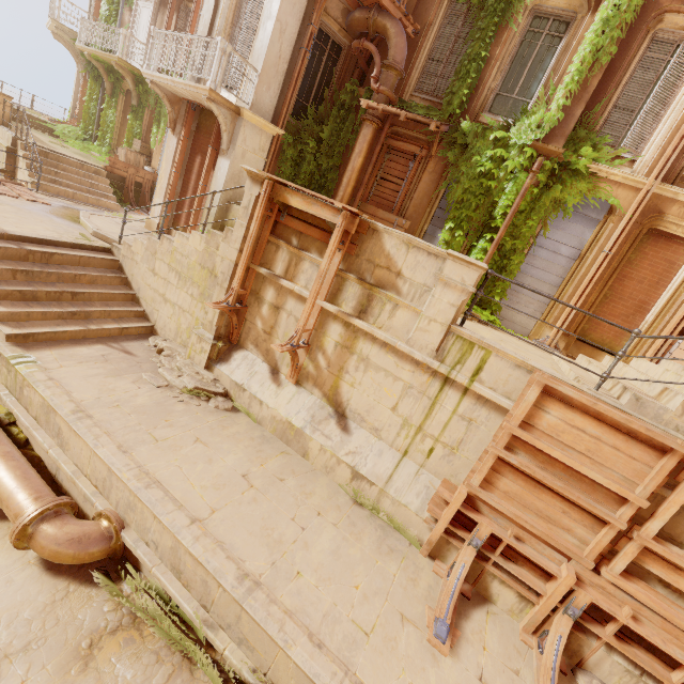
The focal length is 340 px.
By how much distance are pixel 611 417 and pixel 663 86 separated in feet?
29.5

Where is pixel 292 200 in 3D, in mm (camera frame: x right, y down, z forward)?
(-914, -2604, 6289)

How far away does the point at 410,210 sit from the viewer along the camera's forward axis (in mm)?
10664

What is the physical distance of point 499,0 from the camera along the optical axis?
29.5ft

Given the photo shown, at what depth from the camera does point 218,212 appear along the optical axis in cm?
1038

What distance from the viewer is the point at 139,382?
6.82 meters

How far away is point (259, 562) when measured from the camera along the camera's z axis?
4461 mm

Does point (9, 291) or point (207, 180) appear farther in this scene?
point (207, 180)

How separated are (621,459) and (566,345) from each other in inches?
230

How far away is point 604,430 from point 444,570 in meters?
3.26

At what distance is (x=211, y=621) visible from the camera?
4227mm

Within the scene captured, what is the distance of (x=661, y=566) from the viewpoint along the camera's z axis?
460 centimetres

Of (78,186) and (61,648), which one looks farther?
(78,186)

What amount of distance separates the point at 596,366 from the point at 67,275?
37.9 ft

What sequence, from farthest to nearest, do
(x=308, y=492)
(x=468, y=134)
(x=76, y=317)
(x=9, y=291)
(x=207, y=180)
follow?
(x=207, y=180) > (x=468, y=134) > (x=76, y=317) > (x=9, y=291) > (x=308, y=492)

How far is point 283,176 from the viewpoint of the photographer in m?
10.9

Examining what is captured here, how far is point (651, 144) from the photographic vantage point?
8.50 m

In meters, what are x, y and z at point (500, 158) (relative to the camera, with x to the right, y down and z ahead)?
(4.35, -5.02, 9.38)

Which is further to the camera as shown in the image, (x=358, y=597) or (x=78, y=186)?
(x=78, y=186)

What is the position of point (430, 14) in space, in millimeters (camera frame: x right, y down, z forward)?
(2520, -9361, 9773)

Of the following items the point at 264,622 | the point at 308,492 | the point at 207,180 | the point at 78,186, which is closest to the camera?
the point at 264,622

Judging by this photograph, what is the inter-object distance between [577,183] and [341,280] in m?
7.31

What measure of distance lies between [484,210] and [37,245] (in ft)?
37.0
